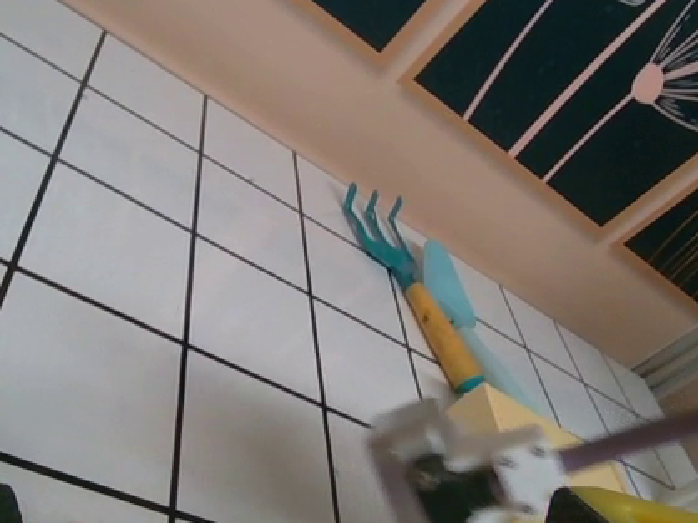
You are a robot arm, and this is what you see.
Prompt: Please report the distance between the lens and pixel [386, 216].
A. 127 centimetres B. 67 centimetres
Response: B

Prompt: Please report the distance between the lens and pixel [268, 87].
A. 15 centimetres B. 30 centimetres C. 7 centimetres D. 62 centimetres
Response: D

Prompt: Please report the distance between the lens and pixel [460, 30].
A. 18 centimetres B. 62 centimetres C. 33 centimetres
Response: B

